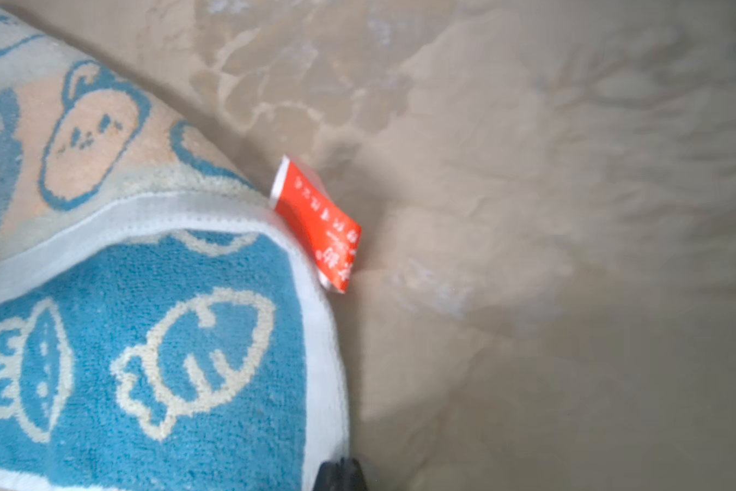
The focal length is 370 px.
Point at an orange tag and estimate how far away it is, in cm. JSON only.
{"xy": [328, 233], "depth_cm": 9.8}
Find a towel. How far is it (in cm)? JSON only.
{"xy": [81, 342], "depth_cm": 13.3}
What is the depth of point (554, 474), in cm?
8.3
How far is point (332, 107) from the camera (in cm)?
11.8
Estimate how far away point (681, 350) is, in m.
0.08
